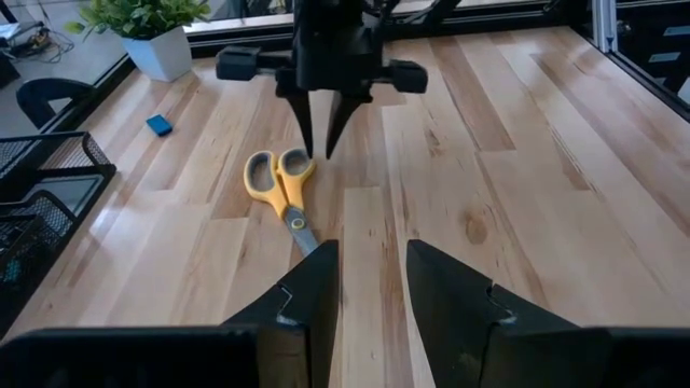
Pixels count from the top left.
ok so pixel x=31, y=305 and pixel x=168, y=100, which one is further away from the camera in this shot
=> pixel x=168, y=100
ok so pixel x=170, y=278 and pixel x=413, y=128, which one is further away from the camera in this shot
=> pixel x=413, y=128
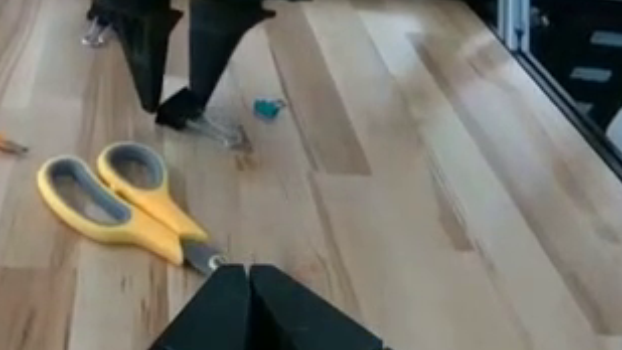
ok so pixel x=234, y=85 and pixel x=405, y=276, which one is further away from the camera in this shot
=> pixel x=234, y=85
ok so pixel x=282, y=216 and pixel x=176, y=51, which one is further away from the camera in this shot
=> pixel x=176, y=51
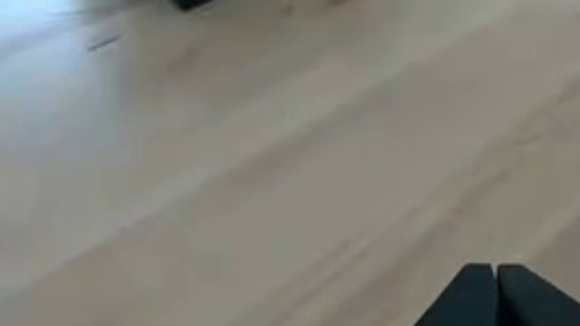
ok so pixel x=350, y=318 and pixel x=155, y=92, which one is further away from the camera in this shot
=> pixel x=155, y=92
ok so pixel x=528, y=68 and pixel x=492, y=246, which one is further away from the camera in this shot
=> pixel x=528, y=68
